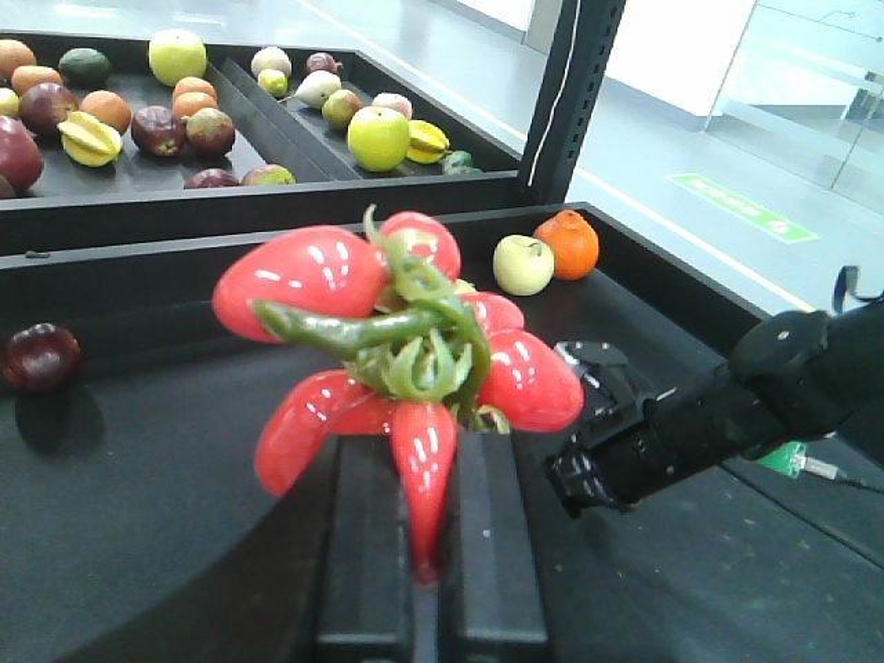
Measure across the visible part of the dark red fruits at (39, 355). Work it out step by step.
Actual size ≈ 5.6 cm
Opposite edges: (26, 329), (55, 387)
Apparent size = √((55 - 26)² + (387 - 329)²) = 65 px
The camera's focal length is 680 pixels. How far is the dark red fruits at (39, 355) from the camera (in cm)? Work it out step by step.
Distance from the camera = focal length · actual size / apparent size = 680 · 5.6 / 65 = 58.6 cm
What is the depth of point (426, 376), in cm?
13.0
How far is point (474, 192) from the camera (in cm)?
105.6
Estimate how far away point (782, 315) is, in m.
0.438
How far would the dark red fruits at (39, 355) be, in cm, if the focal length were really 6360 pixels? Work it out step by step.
Distance from the camera = focal length · actual size / apparent size = 6360 · 5.6 / 65 = 547.9 cm
